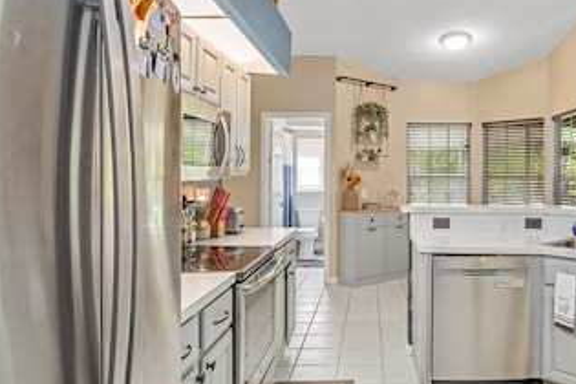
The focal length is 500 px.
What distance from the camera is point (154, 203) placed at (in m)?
1.31

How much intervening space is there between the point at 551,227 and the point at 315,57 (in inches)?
142

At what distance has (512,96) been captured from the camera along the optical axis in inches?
236

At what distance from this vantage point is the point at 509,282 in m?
2.87

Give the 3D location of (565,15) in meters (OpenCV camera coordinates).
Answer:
(2.67, -1.71, 4.35)

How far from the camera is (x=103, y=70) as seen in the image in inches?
36.7

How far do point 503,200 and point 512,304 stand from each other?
3.65m

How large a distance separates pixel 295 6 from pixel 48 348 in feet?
14.5

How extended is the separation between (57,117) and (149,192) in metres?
0.42

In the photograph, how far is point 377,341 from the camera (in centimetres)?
402

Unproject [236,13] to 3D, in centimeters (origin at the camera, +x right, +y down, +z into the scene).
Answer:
(-21, -82, 239)

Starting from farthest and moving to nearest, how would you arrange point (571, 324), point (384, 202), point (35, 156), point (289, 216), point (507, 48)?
point (289, 216)
point (384, 202)
point (507, 48)
point (571, 324)
point (35, 156)

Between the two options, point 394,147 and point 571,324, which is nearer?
point 571,324

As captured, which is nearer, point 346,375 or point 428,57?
point 346,375

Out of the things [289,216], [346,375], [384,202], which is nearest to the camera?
[346,375]

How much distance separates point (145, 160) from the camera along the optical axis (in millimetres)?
1218

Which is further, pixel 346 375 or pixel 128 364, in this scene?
pixel 346 375

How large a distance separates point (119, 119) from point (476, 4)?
4347 mm

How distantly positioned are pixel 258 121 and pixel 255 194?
2.85 ft

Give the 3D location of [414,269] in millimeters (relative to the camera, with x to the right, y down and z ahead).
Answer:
(912, 553, 3479)

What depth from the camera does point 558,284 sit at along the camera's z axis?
2717 millimetres

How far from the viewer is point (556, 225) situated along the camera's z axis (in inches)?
132

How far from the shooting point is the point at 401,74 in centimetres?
652
